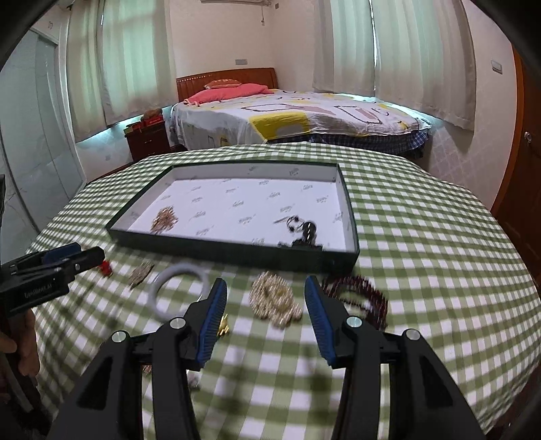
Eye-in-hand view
Q1. Distance of the bed at column 304, row 114 from the lens in metres?
A1. 0.629

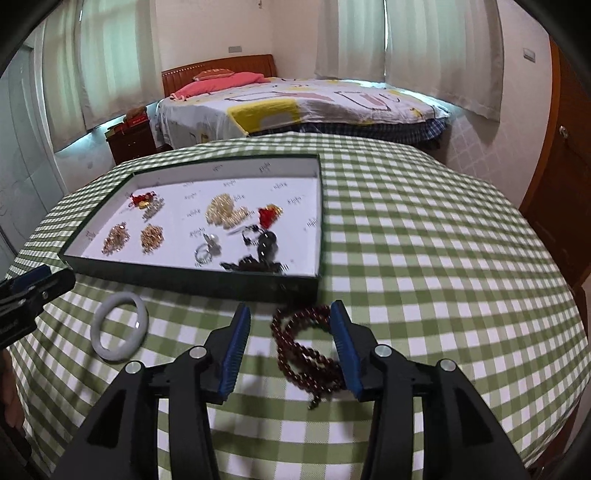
Q2. Distance of pixel column 326, row 415 from the lens in metres?
A2. 0.110

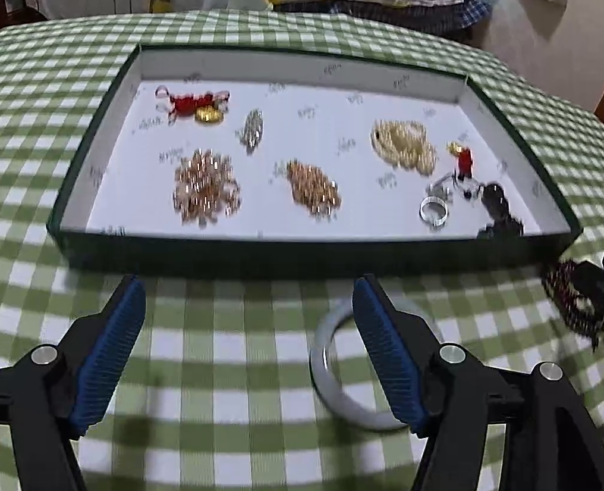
Q3. Distance of pixel column 214, row 21 from the lens in metres?
A3. 0.406

